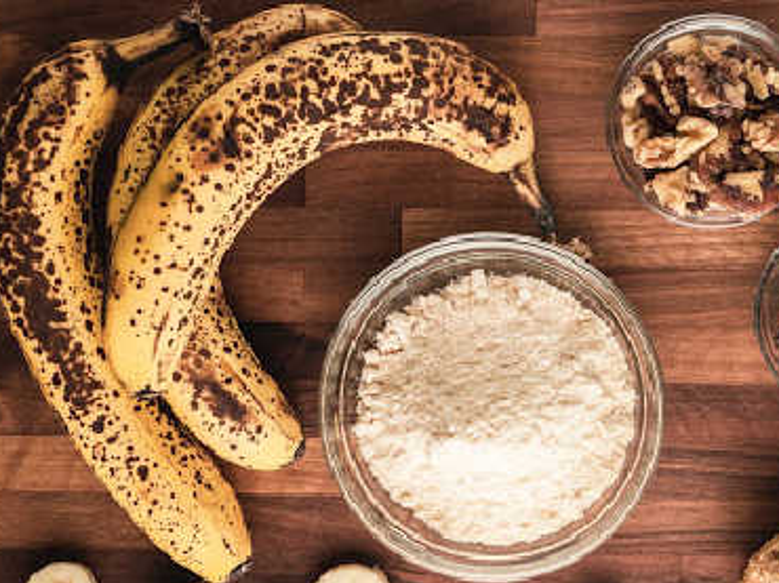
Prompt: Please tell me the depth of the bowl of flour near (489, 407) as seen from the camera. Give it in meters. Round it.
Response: 0.52

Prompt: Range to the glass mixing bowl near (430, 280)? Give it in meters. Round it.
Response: 0.56

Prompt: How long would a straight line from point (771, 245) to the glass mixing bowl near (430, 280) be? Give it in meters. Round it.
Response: 0.13

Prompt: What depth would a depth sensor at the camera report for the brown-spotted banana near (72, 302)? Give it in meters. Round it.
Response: 0.51

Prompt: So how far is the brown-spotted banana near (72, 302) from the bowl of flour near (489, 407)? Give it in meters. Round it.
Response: 0.15

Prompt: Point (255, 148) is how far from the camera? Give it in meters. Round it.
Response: 0.49

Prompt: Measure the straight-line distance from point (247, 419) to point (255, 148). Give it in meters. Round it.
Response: 0.10

